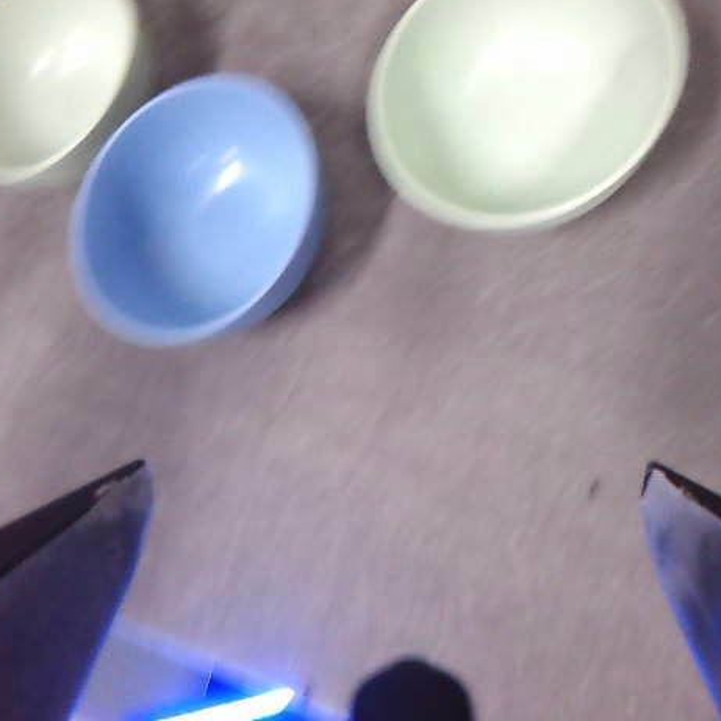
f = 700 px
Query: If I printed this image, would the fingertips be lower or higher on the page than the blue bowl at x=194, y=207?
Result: lower
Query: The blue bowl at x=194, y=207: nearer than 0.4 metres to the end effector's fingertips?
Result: yes
